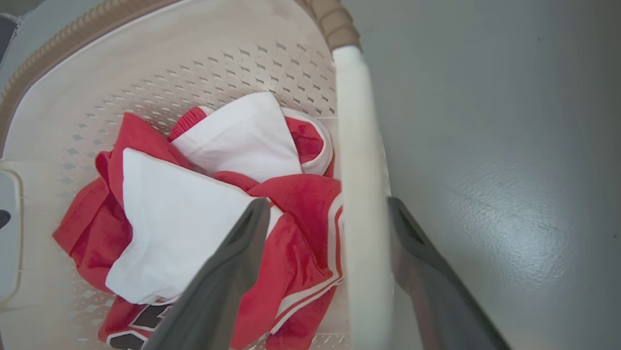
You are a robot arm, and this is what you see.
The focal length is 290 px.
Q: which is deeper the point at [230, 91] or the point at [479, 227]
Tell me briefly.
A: The point at [230, 91] is more distant.
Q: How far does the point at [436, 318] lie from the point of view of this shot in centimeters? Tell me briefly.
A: That's 6.3 cm.
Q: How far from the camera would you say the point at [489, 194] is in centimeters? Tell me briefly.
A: Maybe 18.1 cm.
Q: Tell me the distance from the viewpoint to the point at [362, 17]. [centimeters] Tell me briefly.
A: I'd estimate 23.3 cm.
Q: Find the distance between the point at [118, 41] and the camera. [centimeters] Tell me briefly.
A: 16.2 cm, roughly.
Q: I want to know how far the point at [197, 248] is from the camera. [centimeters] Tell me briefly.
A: Roughly 20.4 cm from the viewpoint.
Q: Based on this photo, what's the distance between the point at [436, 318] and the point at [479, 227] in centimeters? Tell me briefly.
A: 14.5 cm
